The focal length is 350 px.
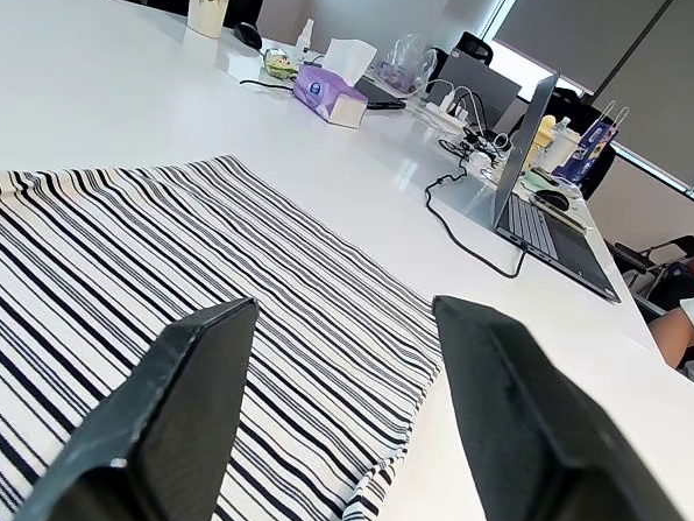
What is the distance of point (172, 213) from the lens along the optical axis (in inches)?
11.49

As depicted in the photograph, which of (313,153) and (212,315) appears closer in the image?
(212,315)

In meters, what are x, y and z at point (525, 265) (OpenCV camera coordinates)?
(0.273, 0.008, 0.539)

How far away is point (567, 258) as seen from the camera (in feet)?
2.03

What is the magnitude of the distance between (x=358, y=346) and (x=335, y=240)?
0.14m

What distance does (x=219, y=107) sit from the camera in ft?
1.65

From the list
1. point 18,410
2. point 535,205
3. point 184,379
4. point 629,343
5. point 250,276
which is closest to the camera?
point 184,379

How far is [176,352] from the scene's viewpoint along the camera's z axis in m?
0.07

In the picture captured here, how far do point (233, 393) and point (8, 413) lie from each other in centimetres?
13.5

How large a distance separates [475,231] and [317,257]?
32.8 cm

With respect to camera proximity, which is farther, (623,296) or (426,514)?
(623,296)

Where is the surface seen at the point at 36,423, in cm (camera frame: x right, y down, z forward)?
(-13.3, 7.0, 14.6)

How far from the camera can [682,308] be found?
886mm

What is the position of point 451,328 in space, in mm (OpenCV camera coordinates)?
(27, 17, 89)

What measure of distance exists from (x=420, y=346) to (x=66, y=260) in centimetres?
25.3

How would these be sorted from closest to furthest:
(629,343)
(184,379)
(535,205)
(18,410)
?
1. (184,379)
2. (18,410)
3. (629,343)
4. (535,205)

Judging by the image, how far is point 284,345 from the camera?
0.767ft

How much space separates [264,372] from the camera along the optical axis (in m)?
0.21

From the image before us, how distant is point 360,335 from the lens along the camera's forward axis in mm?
271

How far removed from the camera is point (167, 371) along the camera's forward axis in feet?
0.20

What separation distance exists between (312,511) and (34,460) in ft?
0.39

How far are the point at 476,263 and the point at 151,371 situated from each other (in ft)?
1.50

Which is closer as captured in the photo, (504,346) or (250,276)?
(504,346)
